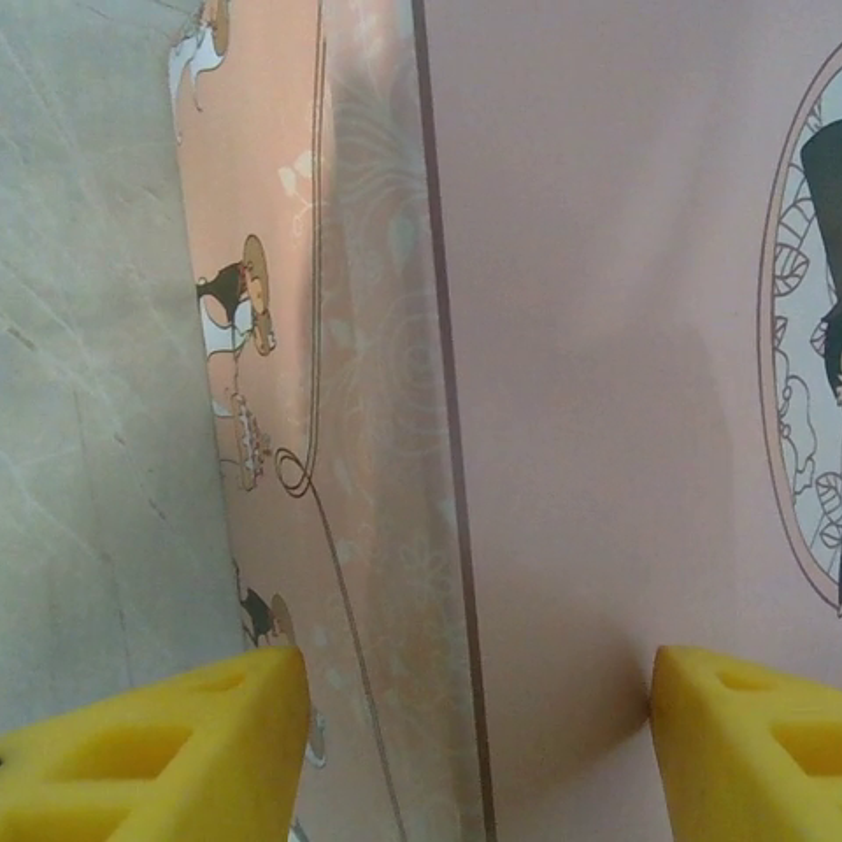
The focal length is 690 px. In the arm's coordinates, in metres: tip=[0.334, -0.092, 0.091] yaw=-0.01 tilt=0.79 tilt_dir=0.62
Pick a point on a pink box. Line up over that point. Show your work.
Pink box: pixel (625, 351)
Where the gripper would land: (480, 684)
Error right in the picture ~ 0.017 m
Error up in the picture ~ 0.045 m
Picture right, in the arm's axes = (cos(yaw), sin(yaw)) = (cos(-0.01), sin(-0.01)) = (1.000, -0.010)
Picture up, in the arm's axes = (-sin(yaw), cos(yaw)) = (0.010, 1.000)
Move = error right * picture right + error up * picture up = 0.017 * (1.000, -0.010) + 0.045 * (0.010, 1.000) = (0.017, 0.045) m
New position = tip + move = (0.334, -0.092) + (0.017, 0.045) = (0.351, -0.047) m
Length of the move = sqrt(0.017**2 + 0.045**2) = 0.048 m
Lined up before moving (within 0.02 m)? 0.048 >= 0.02, so no
